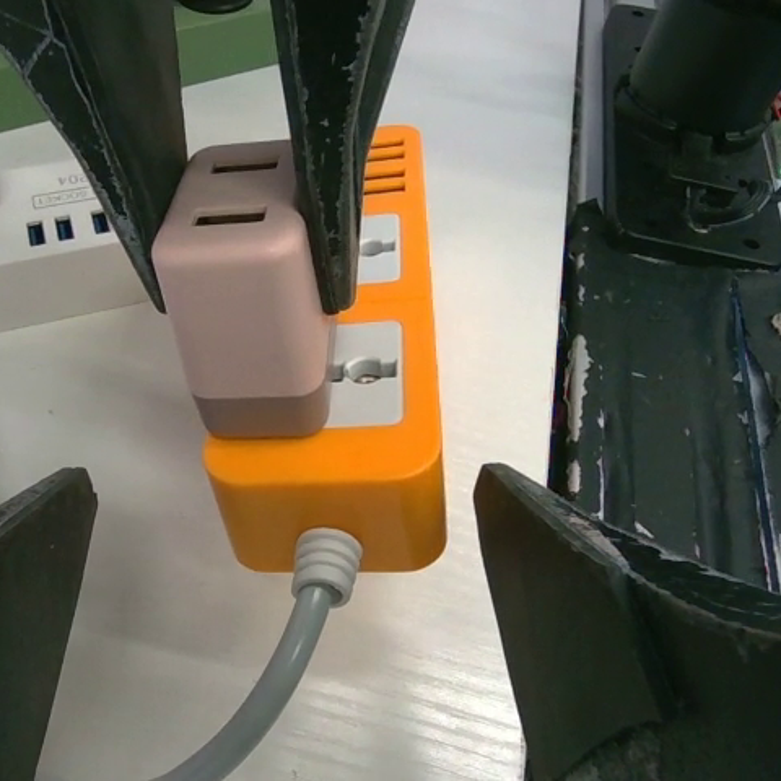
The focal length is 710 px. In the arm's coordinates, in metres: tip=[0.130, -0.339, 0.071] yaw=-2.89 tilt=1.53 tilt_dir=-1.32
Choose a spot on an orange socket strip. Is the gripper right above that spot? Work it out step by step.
Orange socket strip: pixel (347, 479)
Going straight down, the gripper lands at: (285, 480)
Error right in the image ~ 0.012 m
Error up in the image ~ -0.008 m
Image right, in the arm's axes = (cos(yaw), sin(yaw)) = (cos(-2.89), sin(-2.89)) = (-0.969, -0.249)
Image up, in the arm's axes = (-sin(yaw), cos(yaw)) = (0.249, -0.969)
Move = error right * image right + error up * image up = 0.012 * (-0.969, -0.249) + (-0.008) * (0.249, -0.969) = (-0.014, 0.005) m
Goal = tip + move = (0.130, -0.339) + (-0.014, 0.005) = (0.116, -0.334) m
Length of the move = sqrt((-0.014)**2 + 0.005**2) = 0.015 m
Lined up (within 0.02 m)? 0.015 < 0.02, so yes
